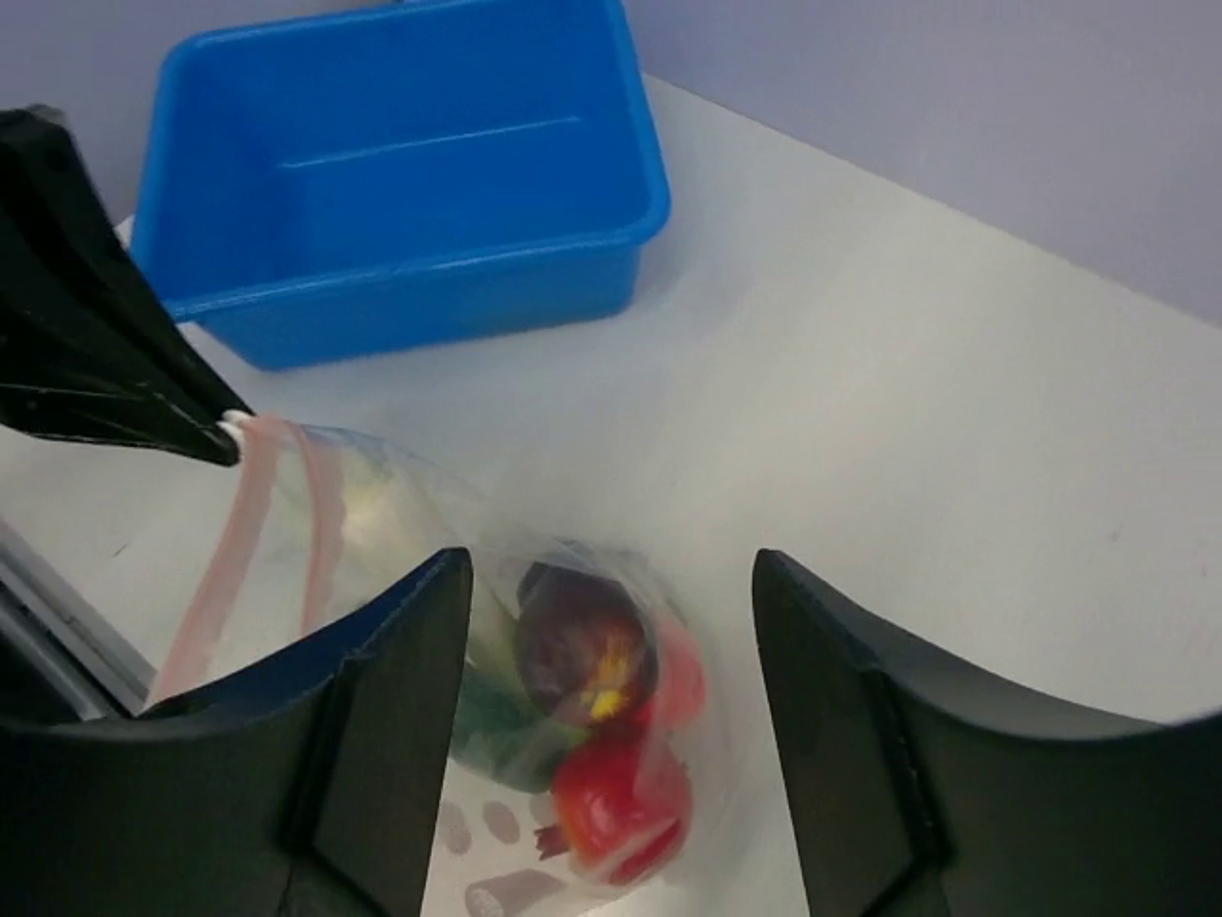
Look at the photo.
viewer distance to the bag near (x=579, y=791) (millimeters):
369
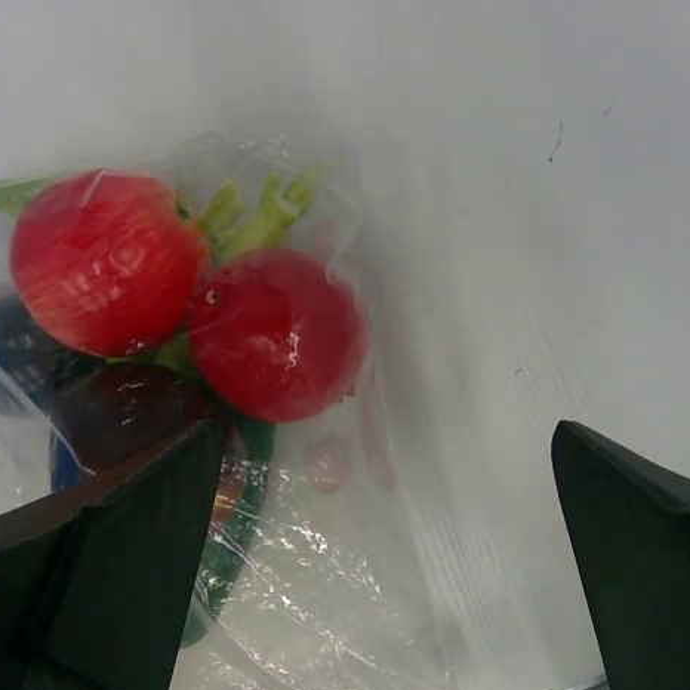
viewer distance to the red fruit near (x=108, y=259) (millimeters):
225
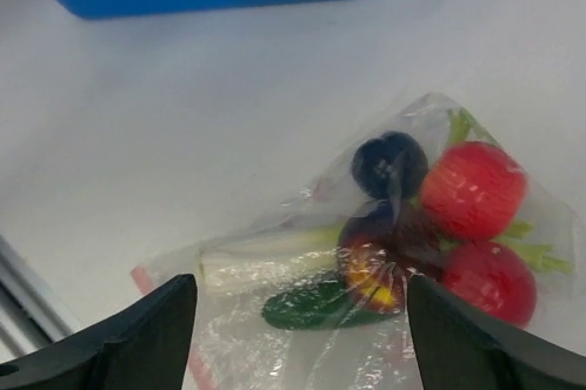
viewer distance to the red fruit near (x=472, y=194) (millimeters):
334
